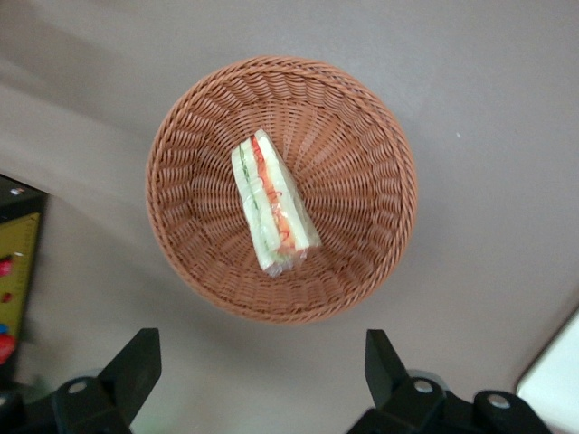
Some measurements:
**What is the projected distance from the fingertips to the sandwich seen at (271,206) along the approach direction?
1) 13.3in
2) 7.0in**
2)

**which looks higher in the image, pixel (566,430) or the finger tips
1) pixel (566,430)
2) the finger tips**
2)

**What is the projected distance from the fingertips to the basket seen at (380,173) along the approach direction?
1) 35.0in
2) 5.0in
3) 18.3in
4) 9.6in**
4)

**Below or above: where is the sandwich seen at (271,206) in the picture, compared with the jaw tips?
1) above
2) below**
1)

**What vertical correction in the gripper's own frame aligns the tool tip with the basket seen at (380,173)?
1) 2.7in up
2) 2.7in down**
1)

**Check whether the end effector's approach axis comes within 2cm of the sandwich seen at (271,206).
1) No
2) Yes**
1)

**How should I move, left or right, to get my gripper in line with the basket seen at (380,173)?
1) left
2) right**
2)

